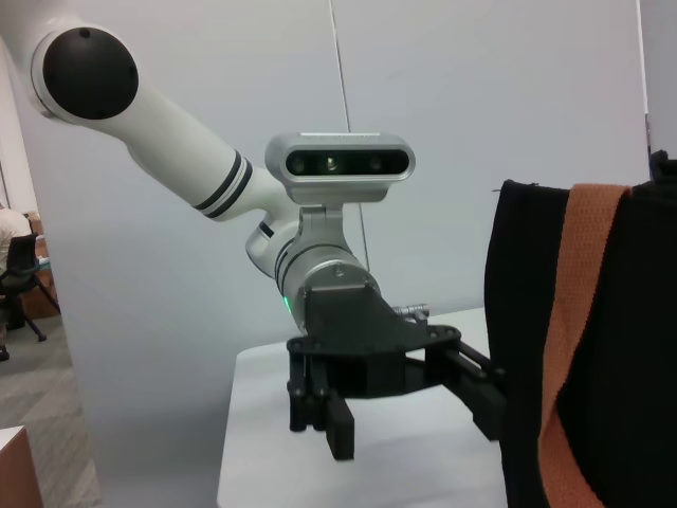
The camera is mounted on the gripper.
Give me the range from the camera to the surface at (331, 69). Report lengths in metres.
around 0.813 metres
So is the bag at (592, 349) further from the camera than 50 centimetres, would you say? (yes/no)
no
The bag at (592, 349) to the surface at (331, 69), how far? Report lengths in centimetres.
around 60.5 centimetres
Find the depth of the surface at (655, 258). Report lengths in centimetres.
around 26.8 centimetres
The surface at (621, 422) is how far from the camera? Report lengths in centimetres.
around 28.4 centimetres
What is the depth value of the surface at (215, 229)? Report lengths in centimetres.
around 83.3 centimetres
